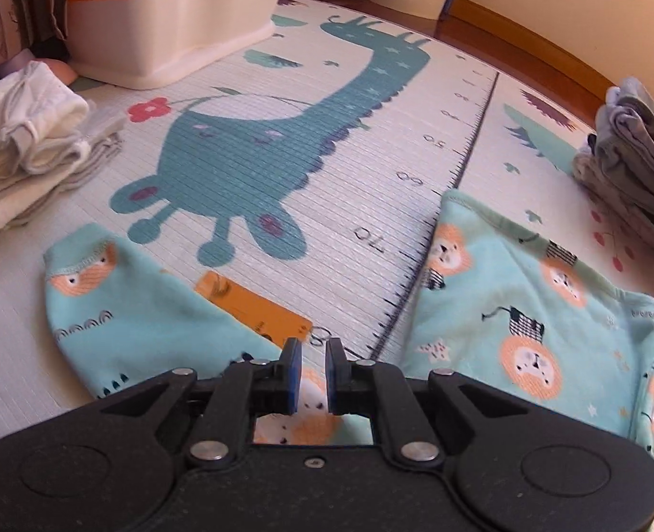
Q: distance camera point [231, 399]
[cm] Answer in JSON.
A: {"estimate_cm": 7.9}
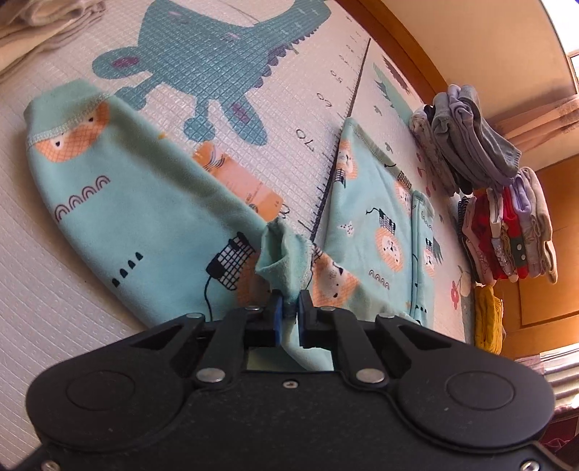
Q: distance camera point [155, 129]
[cm] Answer in JSON.
A: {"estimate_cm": 16.2}
